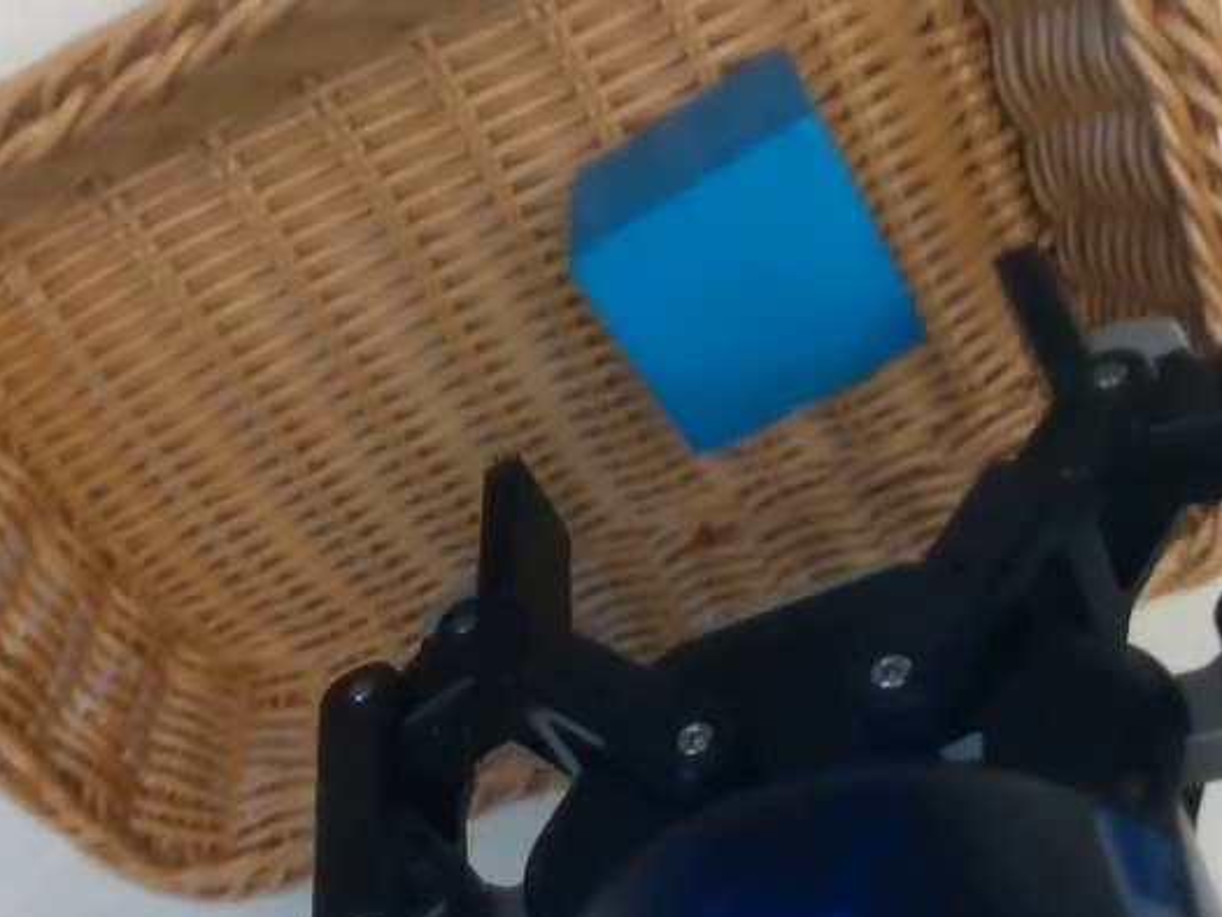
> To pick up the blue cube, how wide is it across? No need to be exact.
0.05m.
